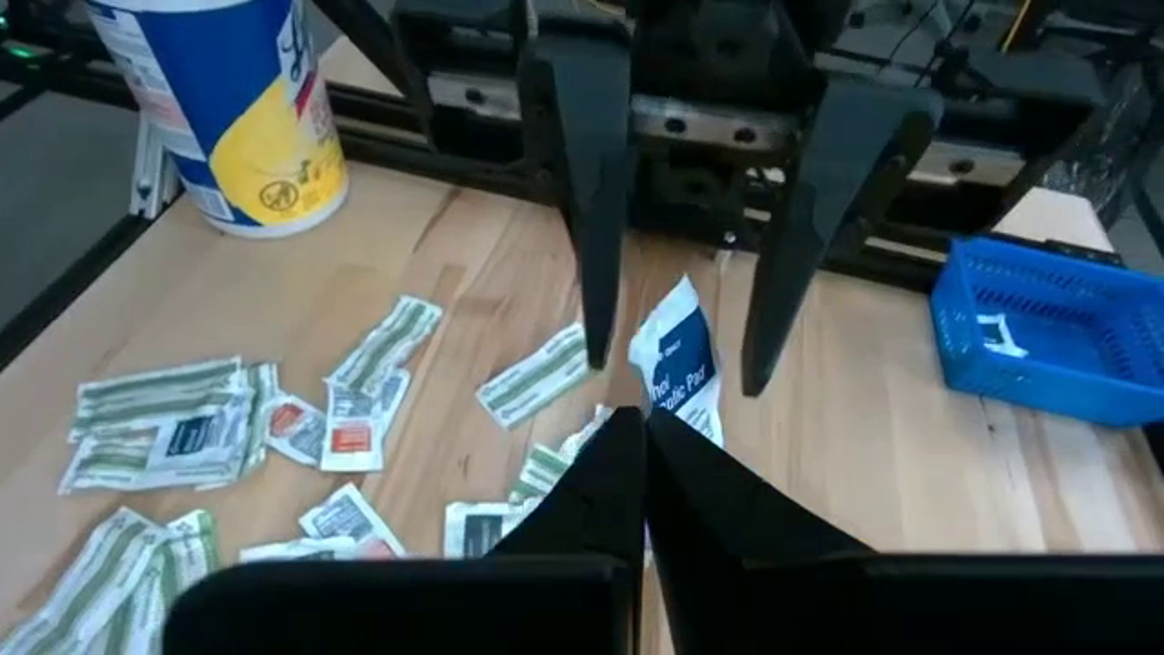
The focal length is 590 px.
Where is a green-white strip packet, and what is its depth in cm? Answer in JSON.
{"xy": [542, 375], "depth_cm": 38.0}
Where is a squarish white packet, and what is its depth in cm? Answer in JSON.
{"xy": [673, 352], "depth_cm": 13.7}
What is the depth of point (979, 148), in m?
0.16
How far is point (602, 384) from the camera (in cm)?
38.2
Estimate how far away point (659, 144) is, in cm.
18.3
